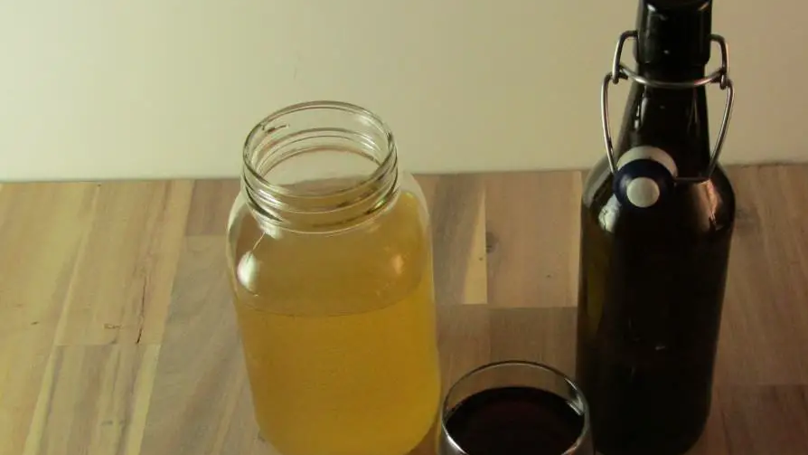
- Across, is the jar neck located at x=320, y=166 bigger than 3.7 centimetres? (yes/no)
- Yes
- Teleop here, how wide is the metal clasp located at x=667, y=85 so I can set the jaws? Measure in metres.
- 0.055 metres
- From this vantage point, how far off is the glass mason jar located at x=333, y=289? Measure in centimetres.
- 79.1 centimetres
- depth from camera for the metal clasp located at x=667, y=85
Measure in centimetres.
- 71.9 centimetres
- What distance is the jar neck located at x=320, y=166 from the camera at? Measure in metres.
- 0.833 metres
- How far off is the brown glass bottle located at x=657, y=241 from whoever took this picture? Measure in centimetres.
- 75.1 centimetres
